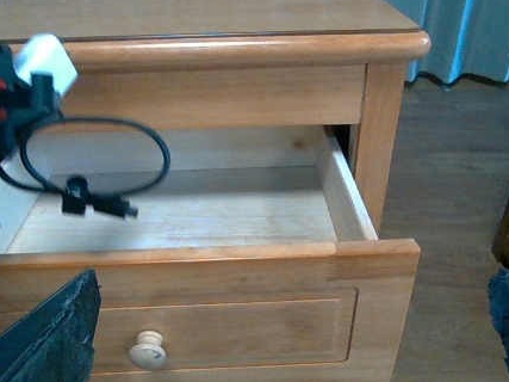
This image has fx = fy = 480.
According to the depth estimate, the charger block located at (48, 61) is 29cm from the camera.
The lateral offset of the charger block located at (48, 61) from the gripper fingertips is 13cm to the left.
